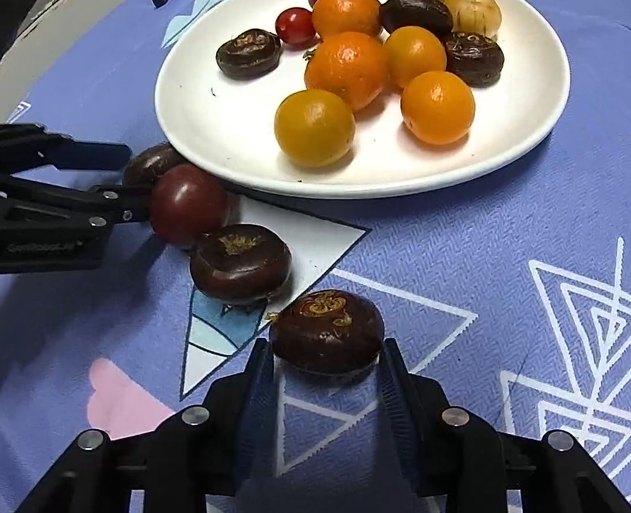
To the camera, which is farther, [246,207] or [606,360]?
[246,207]

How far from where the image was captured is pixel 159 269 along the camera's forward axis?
0.18 metres

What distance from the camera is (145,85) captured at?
0.26m

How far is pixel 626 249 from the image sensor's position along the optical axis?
0.422 feet

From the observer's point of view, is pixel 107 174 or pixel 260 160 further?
pixel 107 174

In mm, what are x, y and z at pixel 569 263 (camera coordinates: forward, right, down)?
(134, 116, 3)

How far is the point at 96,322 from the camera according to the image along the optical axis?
0.561ft

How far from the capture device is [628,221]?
0.437 feet

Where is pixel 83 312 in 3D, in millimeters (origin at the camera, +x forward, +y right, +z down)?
(176, -135, 32)

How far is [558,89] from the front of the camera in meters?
0.14

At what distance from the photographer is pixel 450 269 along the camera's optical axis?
0.15 metres

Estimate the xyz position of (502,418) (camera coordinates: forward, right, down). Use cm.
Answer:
(11.7, 7.2, 6.3)

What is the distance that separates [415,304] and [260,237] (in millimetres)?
69

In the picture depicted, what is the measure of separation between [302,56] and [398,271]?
0.529ft

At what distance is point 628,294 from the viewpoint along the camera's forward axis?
121 mm

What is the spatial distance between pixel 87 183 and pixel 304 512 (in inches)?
9.78

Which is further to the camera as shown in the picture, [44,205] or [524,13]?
[524,13]

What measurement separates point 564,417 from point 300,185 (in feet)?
0.47

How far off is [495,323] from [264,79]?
0.20 meters

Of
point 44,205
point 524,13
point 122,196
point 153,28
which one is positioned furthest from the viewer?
point 153,28

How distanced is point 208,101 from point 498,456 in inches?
9.16

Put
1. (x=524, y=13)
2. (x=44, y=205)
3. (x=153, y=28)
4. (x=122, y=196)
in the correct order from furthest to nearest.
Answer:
1. (x=153, y=28)
2. (x=524, y=13)
3. (x=122, y=196)
4. (x=44, y=205)

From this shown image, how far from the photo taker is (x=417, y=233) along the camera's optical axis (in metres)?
0.16
